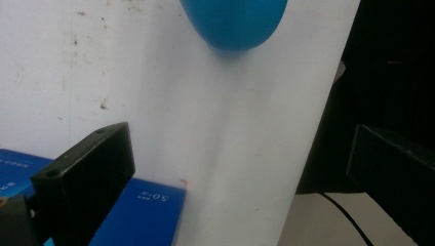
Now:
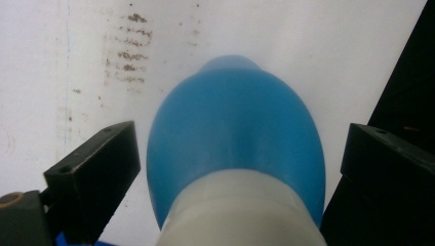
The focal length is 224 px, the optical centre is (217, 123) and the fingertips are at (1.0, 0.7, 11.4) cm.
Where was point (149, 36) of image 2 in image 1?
out of view
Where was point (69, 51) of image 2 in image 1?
out of view
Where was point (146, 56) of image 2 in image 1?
out of view
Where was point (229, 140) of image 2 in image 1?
out of view
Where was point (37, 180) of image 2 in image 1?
[44, 110]
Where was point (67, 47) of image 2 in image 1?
out of view
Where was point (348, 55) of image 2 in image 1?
out of view
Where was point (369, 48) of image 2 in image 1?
out of view
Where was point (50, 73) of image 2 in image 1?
out of view
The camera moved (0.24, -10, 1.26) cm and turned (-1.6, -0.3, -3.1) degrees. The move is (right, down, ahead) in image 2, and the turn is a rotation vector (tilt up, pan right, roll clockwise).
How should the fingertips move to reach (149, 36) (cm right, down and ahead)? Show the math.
In image 1: out of view, so can't triangulate
Depth: about 20.4 cm
Right of the camera = (x - centre x) * depth / focal length = (149 - 217) * 20.4 / 224 = -6.2 cm
Down from the camera = (y - centre y) * depth / focal length = (36 - 123) * 20.4 / 224 = -7.9 cm
Offset = (right, down, depth) - fingertips = (-6.2, -7.9, 20.4) - (1.0, 0.7, 11.4) = (-7.2, -8.6, 9.0) cm
If I closed now, would that point be between the fingertips? no
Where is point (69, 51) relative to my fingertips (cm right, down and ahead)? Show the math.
In image 1: out of view, so can't triangulate
Depth: about 21.1 cm
Right of the camera: about -14.2 cm
Down from the camera: about -6.8 cm
Offset = (right, down, depth) - fingertips = (-14.2, -6.8, 21.1) - (1.0, 0.7, 11.4) = (-15.2, -7.5, 9.7) cm
If I closed now, would that point be between the fingertips? no
